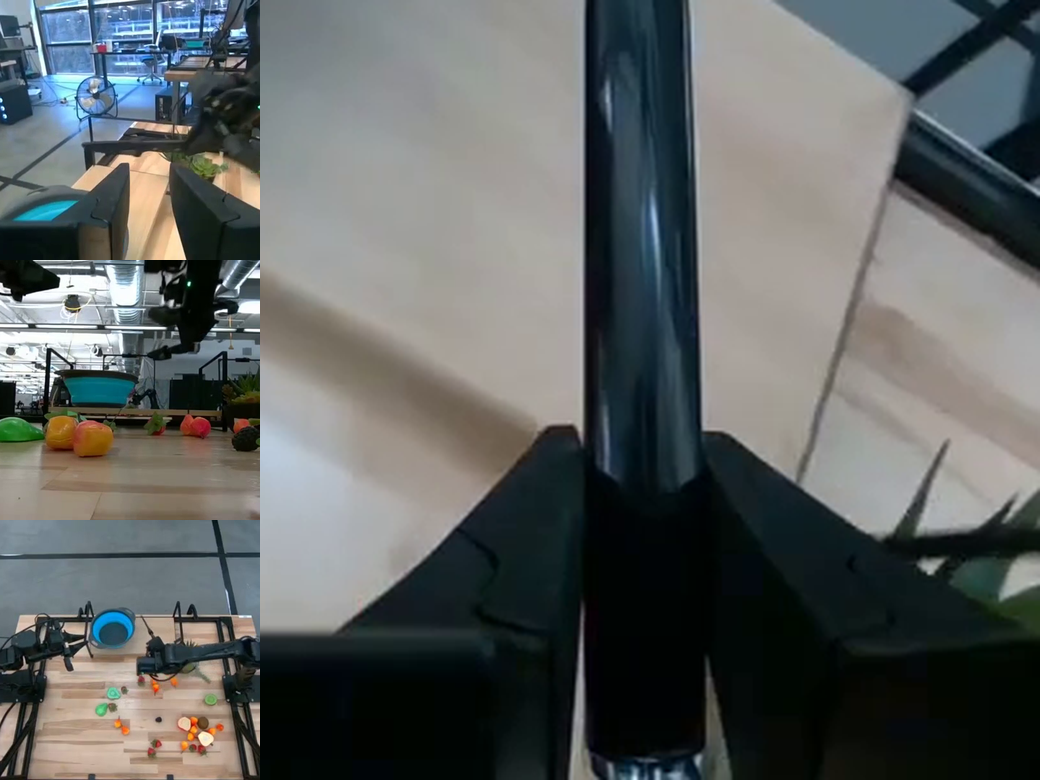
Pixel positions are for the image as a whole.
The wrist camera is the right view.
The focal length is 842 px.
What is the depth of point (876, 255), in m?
0.357
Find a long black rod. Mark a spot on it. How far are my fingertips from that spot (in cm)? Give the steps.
Where the fingertips would meet: pixel (641, 468), depth ≈ 10.9 cm
Long black rod: pixel (640, 242), depth ≈ 9.8 cm
Forward = object depth − fingertip depth = 9.8 − 10.9 = -1.1 cm
Right of the fingertips ≈ -0.1 cm
Down from the fingertips ≈ -2.8 cm
Straight-line distance = √(forward² + right² + down²) = √((-1.1)² + (-0.1)² + (-2.8)²) = 3.0 cm
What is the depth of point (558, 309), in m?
0.253
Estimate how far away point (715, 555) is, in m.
0.087
